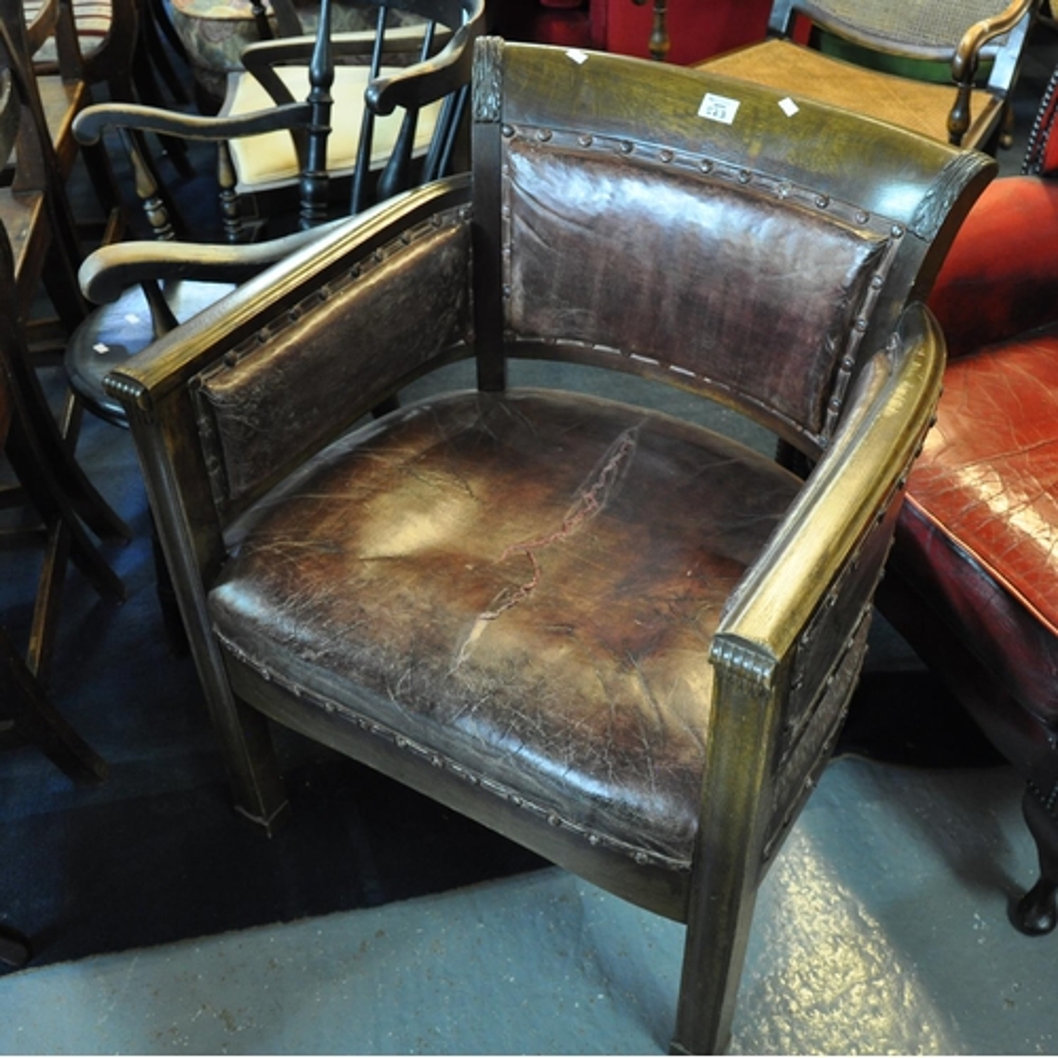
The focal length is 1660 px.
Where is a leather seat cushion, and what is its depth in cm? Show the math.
Position in the image: (515, 597)
Endpoints: (240, 546), (714, 627)
Apparent span = √((714 − 240)² + (627 − 546)²) = 481 px
Actual span ≈ 47.6 cm
Depth = focal length × actual span ÷ apparent span = 1660 × 47.6 ÷ 481 = 164.3 cm
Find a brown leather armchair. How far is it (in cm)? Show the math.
Position in the image: (557, 504)
Endpoints: (269, 826), (777, 98)
Apparent span = √((777 − 269)² + (826 − 98)²) = 888 px
Actual span ≈ 88.4 cm
Depth = focal length × actual span ÷ apparent span = 1660 × 88.4 ÷ 888 = 165.3 cm
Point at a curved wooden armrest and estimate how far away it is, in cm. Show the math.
Position in the image: (284, 288)
Endpoints: (115, 394), (466, 174)
Apparent span = √((466 − 115)² + (394 − 174)²) = 414 px
Actual span ≈ 41.3 cm
Depth = focal length × actual span ÷ apparent span = 1660 × 41.3 ÷ 414 = 165.6 cm
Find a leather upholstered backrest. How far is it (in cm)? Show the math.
Position in the image: (699, 231)
Endpoints: (475, 176), (919, 290)
Apparent span = √((919 − 475)² + (290 − 176)²) = 458 px
Actual span ≈ 47.2 cm
Depth = focal length × actual span ÷ apparent span = 1660 × 47.2 ÷ 458 = 171.1 cm
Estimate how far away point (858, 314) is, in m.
1.618
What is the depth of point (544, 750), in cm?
151.7
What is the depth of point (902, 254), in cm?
157.0
